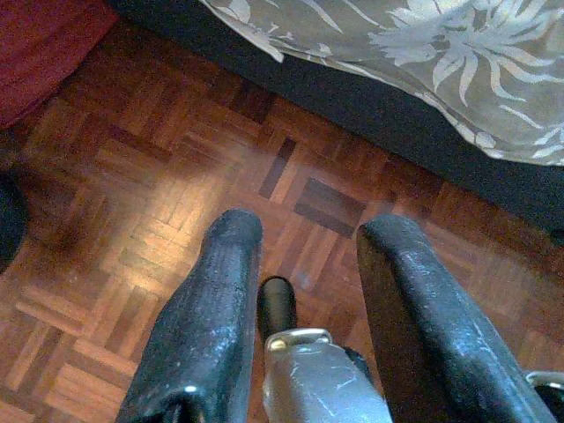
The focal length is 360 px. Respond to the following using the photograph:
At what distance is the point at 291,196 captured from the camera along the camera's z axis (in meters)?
0.709

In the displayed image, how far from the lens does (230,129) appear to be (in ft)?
2.324

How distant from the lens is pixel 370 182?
2.378 ft

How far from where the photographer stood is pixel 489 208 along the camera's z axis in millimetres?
744

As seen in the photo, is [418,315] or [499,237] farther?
[499,237]

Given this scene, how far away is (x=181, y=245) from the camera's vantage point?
680mm

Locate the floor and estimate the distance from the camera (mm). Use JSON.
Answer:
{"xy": [158, 220], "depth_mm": 683}

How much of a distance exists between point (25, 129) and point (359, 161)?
65.1 centimetres

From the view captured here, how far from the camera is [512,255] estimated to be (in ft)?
2.441

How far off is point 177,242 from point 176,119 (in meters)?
0.240

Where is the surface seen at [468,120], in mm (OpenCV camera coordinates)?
(222, -104, 438)

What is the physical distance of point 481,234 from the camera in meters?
0.741

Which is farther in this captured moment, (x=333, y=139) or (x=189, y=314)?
(x=333, y=139)

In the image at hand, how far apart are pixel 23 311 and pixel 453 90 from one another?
78.7 cm

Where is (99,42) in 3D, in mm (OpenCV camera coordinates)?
(-367, -318, 701)

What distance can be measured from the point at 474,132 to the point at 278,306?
1.381 ft

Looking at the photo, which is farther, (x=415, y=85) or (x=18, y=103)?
(x=18, y=103)

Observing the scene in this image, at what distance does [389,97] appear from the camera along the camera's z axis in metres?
0.492
